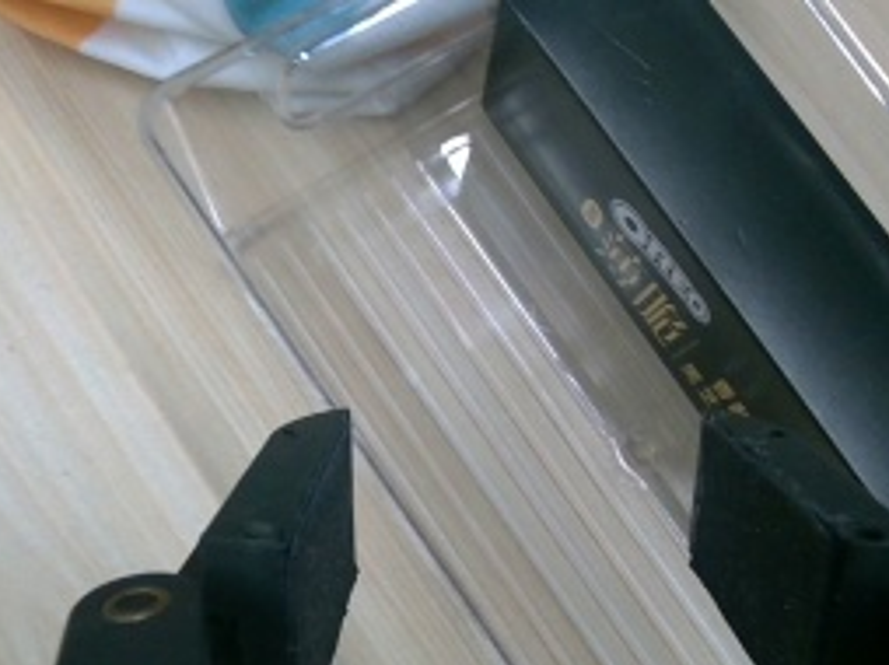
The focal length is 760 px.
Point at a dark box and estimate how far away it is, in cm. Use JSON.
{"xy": [778, 302], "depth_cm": 18.8}
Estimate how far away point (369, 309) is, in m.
0.24
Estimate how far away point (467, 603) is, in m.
0.23
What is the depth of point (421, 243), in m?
0.24
